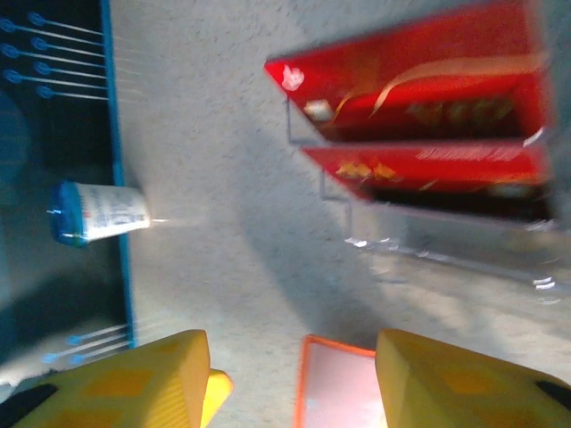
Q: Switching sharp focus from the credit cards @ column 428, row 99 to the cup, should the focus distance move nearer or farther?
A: Farther.
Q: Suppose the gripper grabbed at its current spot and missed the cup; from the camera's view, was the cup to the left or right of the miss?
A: Left.
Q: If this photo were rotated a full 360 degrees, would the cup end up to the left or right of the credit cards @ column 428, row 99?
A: Left.
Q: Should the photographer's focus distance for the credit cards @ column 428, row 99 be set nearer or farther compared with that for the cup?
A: Nearer.
